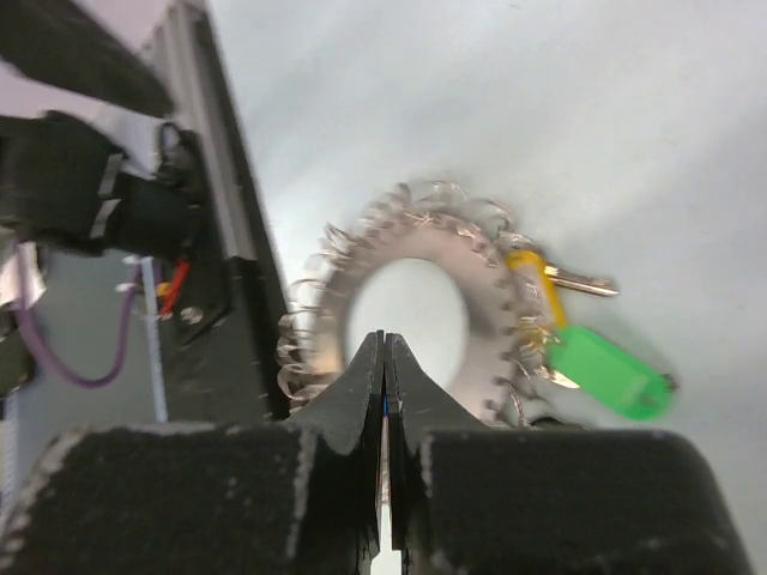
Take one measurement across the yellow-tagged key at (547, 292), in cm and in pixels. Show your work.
True span ≈ 3.9 cm
Edge pixels: (517, 251), (565, 318)
Span in pixels = √((565 - 517)² + (318 - 251)²) = 82 px
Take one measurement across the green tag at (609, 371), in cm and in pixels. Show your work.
True span ≈ 2.2 cm
Edge pixels: (595, 396), (622, 351)
Span in pixels = √((622 - 595)² + (396 - 351)²) = 52 px
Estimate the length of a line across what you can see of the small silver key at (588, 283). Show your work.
True span ≈ 3.2 cm
Edge pixels: (544, 272), (617, 291)
Span in pixels = √((617 - 544)² + (291 - 272)²) = 75 px
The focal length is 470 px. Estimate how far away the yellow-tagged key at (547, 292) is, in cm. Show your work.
Distance = focal length × true span / span in pixels = 470 × 3.9 / 82 = 22.4 cm
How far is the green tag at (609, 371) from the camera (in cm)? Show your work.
Distance = focal length × true span / span in pixels = 470 × 2.2 / 52 = 19.9 cm
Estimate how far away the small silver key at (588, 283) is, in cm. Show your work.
Distance = focal length × true span / span in pixels = 470 × 3.2 / 75 = 20.1 cm
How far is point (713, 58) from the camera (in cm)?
19.4
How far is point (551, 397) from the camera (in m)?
0.209
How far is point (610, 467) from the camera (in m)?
0.032
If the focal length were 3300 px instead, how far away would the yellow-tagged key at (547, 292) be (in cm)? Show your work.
Distance = focal length × true span / span in pixels = 3300 × 3.9 / 82 = 157.0 cm
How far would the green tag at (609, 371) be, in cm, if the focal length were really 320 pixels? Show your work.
Distance = focal length × true span / span in pixels = 320 × 2.2 / 52 = 13.5 cm
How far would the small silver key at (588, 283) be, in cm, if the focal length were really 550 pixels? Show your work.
Distance = focal length × true span / span in pixels = 550 × 3.2 / 75 = 23.5 cm
